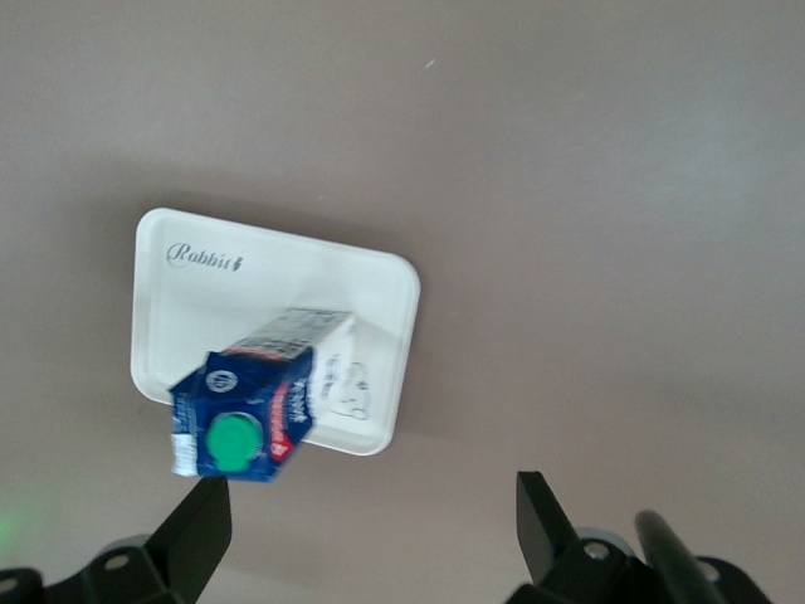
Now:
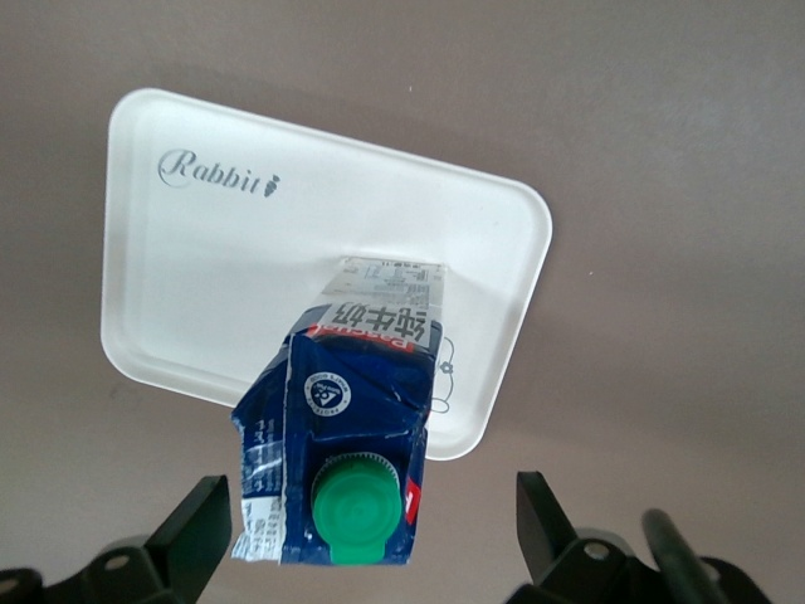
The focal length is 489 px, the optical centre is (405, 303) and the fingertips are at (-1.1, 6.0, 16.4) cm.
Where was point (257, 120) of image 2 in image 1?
[226, 223]
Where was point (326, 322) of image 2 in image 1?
[237, 346]
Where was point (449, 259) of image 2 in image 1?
[357, 309]
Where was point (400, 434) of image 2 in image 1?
[258, 402]
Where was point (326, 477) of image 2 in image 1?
[215, 423]
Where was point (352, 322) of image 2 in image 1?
[252, 346]
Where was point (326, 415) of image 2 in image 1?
[219, 392]
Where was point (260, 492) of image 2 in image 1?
[185, 432]
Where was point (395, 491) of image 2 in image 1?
[254, 432]
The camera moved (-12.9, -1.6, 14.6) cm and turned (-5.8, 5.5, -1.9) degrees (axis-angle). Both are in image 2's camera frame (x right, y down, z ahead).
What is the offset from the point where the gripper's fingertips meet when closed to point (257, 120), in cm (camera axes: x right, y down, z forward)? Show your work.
In image 1: (226, 223)
Lens distortion: small
With the camera's turn undone = (226, 223) rotated by (5.8, -5.5, 1.9) degrees = (169, 159)
Shift in x = 169 − 257 = -88 px
Pixels from centre = 169 − 405 = -236 px
Depth = (focal length × move right − pixels from centre × move ahead) ÷ shift = (489 × (-12.9) − (-236) × 14.6) ÷ (-88) = (-6308.1 − (-3445.6)) ÷ (-88) = -2862.5 ÷ (-88) = 32.5 cm
Right of the camera ≈ -9.9 cm
Down from the camera ≈ -12.3 cm
From the fingertips = (right, down, depth) − fingertips = (-9.9, -12.3, 32.5) − (-1.1, 6.0, 16.4) = (-8.8, -18.3, 16.1) cm
Between the fingers? no
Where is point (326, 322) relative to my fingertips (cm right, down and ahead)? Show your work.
In image 1: (237, 346)
Lens distortion: small
With the camera's turn undone = (237, 346) rotated by (5.8, -5.5, 1.9) degrees = (183, 290)
Shift in x = 183 − 326 = -143 px
Pixels from centre = 183 − 405 = -222 px
Depth = (focal length × move right − pixels from centre × move ahead) ÷ shift = (489 × (-12.9) − (-222) × 14.6) ÷ (-143) = (-6308.1 − (-3241.2)) ÷ (-143) = -3066.9 ÷ (-143) = 21.4 cm
Right of the camera = (x − centre x) × depth ÷ focal length = (326 − 405) × 21.4 ÷ 489 = -3.5 cm
Down from the camera = (y − centre y) × depth ÷ focal length = (322 − 303) × 21.4 ÷ 489 = 0.8 cm
From the fingertips = (right, down, depth) − fingertips = (-3.5, 0.8, 21.4) − (-1.1, 6.0, 16.4) = (-2.4, -5.2, 5.0) cm
Between the fingers? no
